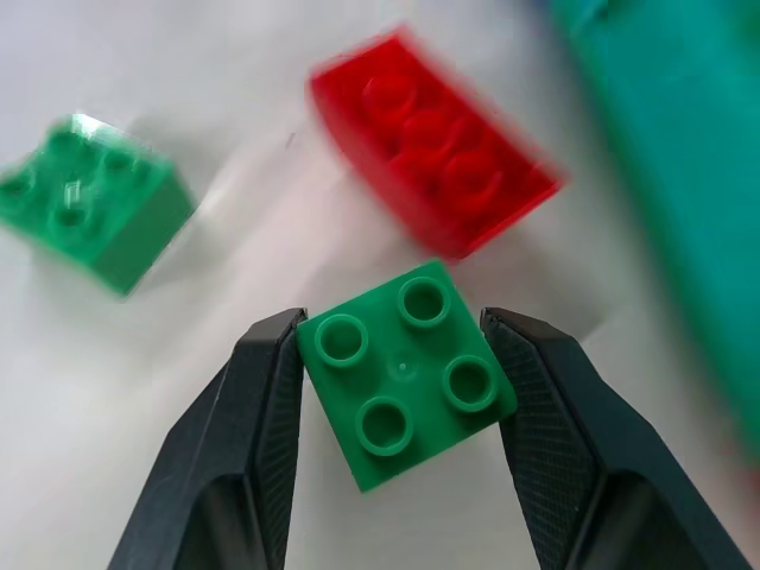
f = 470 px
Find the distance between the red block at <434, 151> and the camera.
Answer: 11.5 cm
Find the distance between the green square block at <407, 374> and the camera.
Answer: 8.7 cm
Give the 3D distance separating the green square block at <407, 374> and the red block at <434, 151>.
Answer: 5.7 cm
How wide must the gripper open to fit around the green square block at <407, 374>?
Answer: 3.3 cm
